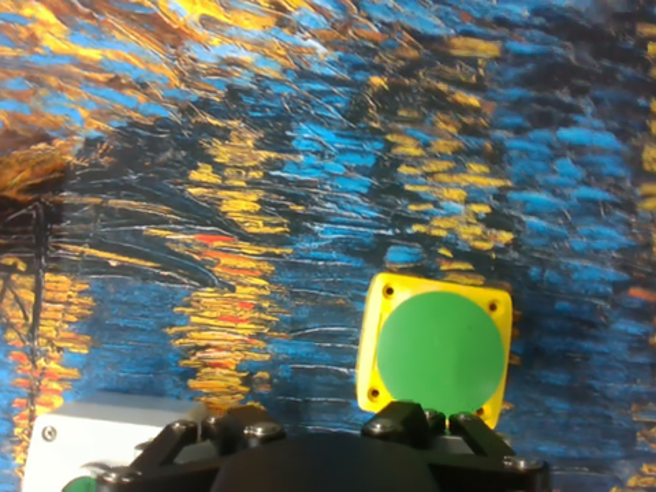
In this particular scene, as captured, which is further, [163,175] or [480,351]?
[163,175]

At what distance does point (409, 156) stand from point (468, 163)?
36 mm

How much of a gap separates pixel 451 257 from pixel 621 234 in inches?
4.06

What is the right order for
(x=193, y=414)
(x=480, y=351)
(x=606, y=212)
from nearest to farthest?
(x=480, y=351) → (x=193, y=414) → (x=606, y=212)

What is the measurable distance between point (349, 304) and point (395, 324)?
0.09m

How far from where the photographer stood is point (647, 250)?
37.3 cm

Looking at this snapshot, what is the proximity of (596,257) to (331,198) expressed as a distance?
6.50 inches

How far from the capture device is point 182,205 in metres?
0.39

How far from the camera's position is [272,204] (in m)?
0.38

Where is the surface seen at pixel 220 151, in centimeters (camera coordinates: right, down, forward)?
(-6.7, -6.0, 38.8)

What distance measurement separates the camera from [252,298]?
1.251 ft

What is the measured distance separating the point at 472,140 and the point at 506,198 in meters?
0.04

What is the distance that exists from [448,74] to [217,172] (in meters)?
0.16

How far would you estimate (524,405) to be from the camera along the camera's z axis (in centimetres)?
37.0

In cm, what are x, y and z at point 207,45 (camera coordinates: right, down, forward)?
(-7.7, -12.7, 39.2)

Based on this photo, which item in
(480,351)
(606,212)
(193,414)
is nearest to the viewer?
(480,351)

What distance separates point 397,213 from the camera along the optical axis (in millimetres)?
381

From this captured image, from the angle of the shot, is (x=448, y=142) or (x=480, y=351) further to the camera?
(x=448, y=142)

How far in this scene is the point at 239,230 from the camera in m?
0.38

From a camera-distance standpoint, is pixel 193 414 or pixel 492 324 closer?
pixel 492 324

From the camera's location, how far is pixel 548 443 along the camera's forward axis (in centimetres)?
36.9

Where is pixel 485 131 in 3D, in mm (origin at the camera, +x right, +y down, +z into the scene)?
(98, -71, 381)

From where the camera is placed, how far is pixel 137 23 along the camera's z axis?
39.4 centimetres
